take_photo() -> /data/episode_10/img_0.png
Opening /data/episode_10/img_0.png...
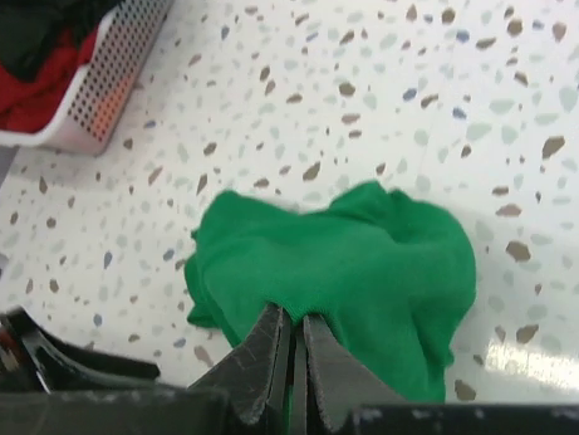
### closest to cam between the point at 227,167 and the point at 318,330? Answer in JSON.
{"answer": "point at 318,330"}

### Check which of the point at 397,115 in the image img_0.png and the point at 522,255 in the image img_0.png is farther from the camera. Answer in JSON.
{"answer": "point at 397,115 in the image img_0.png"}

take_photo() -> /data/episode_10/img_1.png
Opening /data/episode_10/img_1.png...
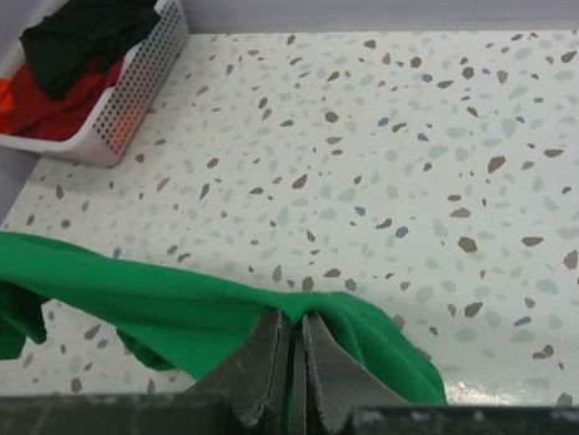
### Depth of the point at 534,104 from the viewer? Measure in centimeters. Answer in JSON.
{"answer_cm": 56.3}

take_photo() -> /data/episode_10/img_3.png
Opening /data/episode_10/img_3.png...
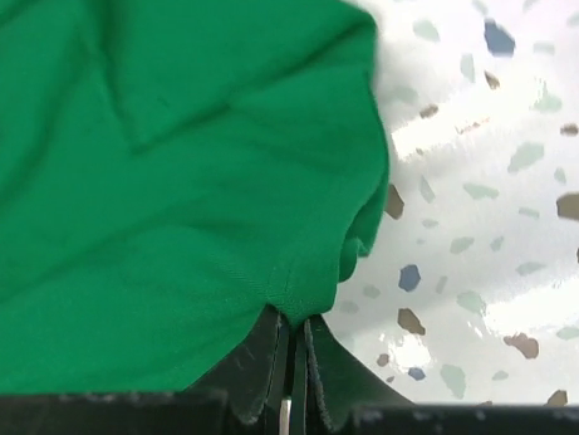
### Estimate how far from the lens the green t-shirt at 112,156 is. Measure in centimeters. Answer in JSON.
{"answer_cm": 32.1}

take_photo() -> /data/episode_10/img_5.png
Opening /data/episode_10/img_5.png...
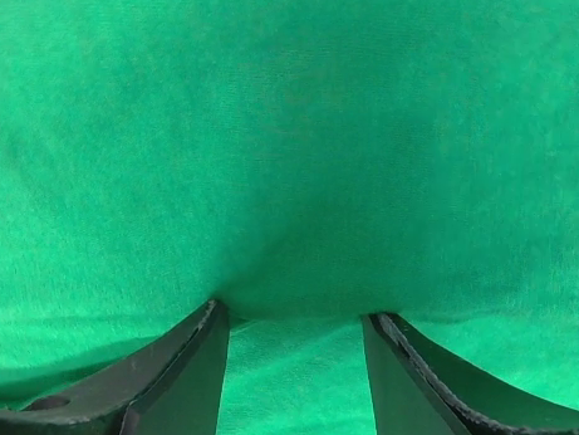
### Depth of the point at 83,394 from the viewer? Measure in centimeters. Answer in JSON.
{"answer_cm": 7.6}

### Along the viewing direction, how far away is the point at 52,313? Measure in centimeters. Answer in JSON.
{"answer_cm": 14.8}

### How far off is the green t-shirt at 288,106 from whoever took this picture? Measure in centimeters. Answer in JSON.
{"answer_cm": 11.4}

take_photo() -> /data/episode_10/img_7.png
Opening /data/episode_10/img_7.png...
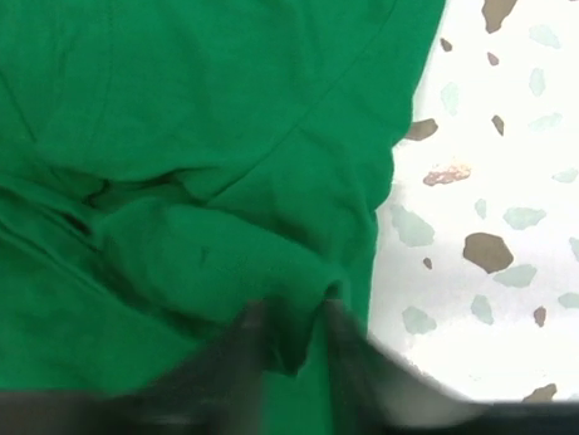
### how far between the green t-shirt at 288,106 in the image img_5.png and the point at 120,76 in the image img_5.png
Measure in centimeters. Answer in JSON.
{"answer_cm": 3.8}

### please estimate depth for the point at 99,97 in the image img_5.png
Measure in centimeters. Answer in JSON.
{"answer_cm": 11.6}

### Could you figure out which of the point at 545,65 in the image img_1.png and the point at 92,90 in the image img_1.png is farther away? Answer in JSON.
{"answer": "point at 92,90 in the image img_1.png"}

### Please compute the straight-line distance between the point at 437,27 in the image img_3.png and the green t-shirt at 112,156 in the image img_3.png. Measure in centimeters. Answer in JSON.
{"answer_cm": 21.1}

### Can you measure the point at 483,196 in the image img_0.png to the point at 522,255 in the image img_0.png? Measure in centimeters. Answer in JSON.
{"answer_cm": 6.4}

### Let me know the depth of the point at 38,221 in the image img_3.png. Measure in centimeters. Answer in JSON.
{"answer_cm": 33.1}

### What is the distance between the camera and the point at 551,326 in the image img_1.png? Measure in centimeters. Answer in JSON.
{"answer_cm": 44.6}

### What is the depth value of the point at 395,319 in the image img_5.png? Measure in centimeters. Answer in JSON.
{"answer_cm": 12.4}

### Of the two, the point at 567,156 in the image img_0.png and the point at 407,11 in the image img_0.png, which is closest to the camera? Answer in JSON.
{"answer": "point at 567,156 in the image img_0.png"}

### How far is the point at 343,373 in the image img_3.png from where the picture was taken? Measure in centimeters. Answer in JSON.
{"answer_cm": 8.7}

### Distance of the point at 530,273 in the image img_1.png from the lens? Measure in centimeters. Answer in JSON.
{"answer_cm": 47.5}

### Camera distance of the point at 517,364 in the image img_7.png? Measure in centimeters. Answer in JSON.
{"answer_cm": 20.6}

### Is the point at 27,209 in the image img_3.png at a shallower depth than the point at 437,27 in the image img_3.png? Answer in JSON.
{"answer": false}

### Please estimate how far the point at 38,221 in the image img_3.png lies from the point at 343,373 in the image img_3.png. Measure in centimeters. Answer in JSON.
{"answer_cm": 30.3}

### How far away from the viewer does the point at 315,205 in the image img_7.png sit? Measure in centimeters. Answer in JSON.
{"answer_cm": 19.1}

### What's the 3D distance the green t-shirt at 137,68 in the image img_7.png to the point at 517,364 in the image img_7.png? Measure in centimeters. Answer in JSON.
{"answer_cm": 20.2}

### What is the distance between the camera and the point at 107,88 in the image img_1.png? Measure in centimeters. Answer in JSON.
{"answer_cm": 67.5}

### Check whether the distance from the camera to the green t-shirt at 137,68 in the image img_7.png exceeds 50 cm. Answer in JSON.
{"answer": false}

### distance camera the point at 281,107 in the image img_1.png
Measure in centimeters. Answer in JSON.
{"answer_cm": 69.7}

